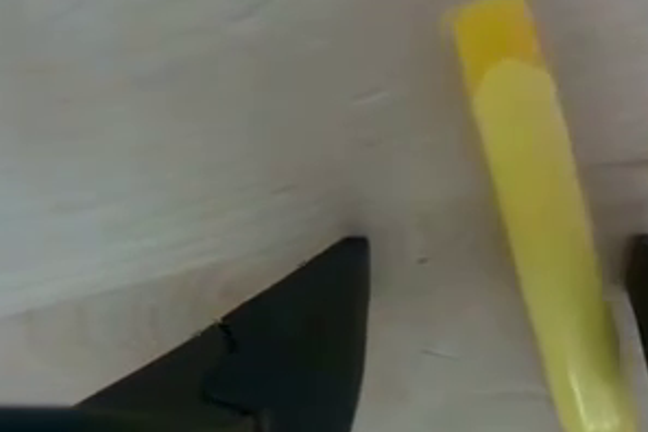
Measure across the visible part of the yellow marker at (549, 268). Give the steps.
True size ≈ 1.1 cm
Opposite edges: (520, 276), (595, 256)
Apparent size = sqrt((595 - 520)^2 + (276 - 256)^2) = 78 px
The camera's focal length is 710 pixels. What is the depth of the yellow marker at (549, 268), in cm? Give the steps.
Depth = focal length * true size / apparent size = 710 * 1.1 / 78 = 10.0 cm
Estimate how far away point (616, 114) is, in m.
0.104
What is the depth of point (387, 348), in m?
0.111
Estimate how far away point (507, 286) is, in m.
0.108
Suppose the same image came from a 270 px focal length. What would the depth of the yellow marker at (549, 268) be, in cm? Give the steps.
Depth = focal length * true size / apparent size = 270 * 1.1 / 78 = 3.8 cm
